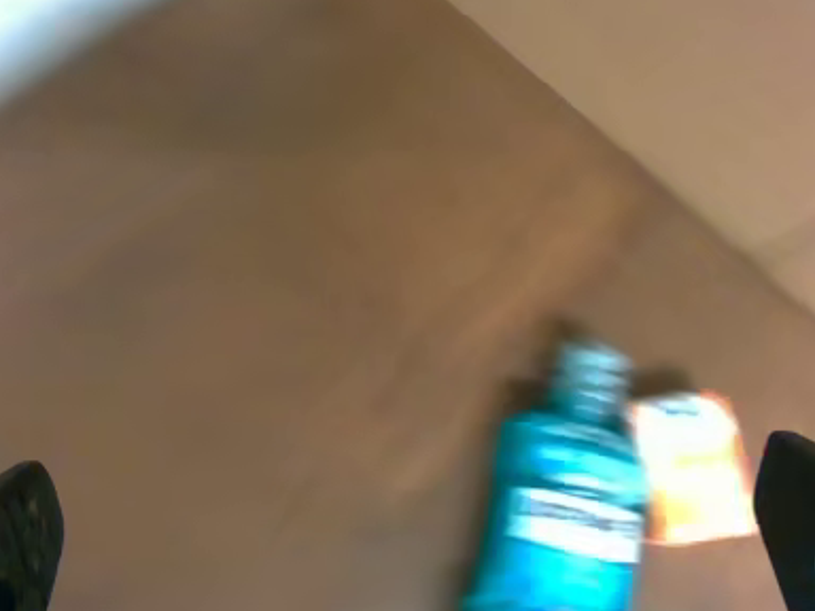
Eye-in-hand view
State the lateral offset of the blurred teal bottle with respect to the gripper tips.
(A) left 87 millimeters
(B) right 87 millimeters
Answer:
B
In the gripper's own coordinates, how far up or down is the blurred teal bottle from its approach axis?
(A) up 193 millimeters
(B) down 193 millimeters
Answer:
B
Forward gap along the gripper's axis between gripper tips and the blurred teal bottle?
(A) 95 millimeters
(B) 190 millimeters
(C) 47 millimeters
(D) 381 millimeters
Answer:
B
